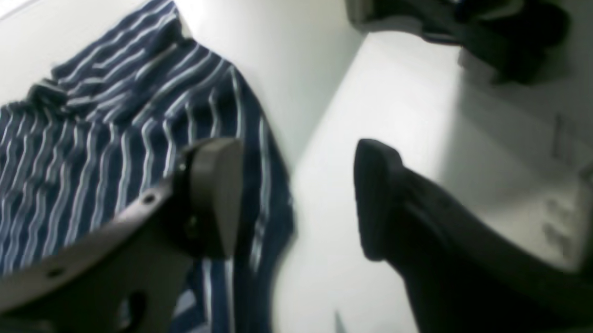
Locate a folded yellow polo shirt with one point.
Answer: Can't see any folded yellow polo shirt
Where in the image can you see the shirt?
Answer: 63,154
